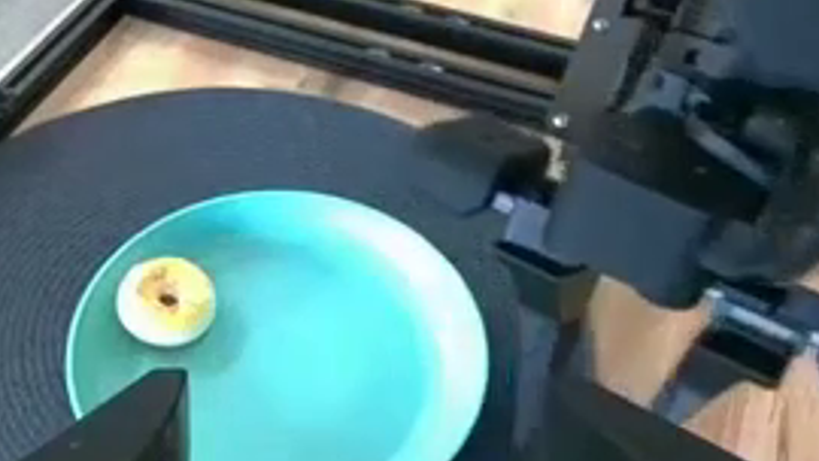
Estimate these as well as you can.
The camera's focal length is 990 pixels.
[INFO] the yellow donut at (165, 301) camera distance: 51 centimeters
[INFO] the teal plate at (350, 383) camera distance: 49 centimeters
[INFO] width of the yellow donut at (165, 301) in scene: 5 centimeters
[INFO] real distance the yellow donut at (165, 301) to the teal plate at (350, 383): 10 centimeters
